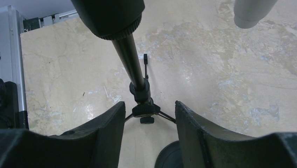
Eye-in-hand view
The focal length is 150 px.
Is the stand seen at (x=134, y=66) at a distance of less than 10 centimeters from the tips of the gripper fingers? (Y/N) Y
